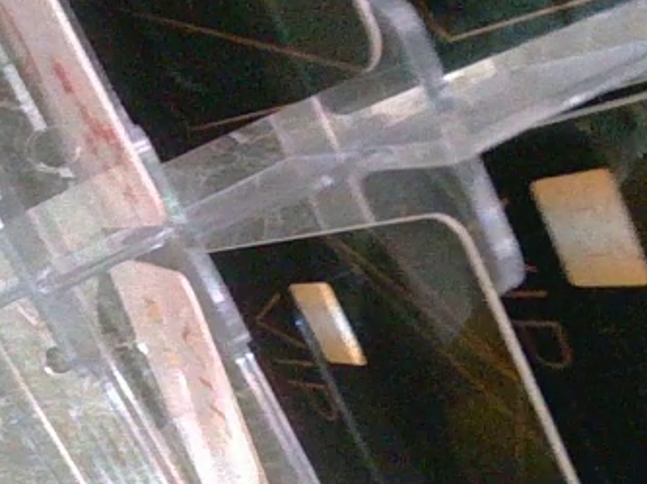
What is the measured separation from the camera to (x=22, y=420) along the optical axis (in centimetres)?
15.7

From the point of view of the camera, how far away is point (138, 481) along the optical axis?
159mm

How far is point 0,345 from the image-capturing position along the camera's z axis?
0.153 meters

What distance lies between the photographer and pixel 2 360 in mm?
154

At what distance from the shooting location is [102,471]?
6.31 inches

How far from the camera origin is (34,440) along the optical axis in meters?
0.158

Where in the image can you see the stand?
[443, 135]

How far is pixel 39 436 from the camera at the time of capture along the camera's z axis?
158 mm
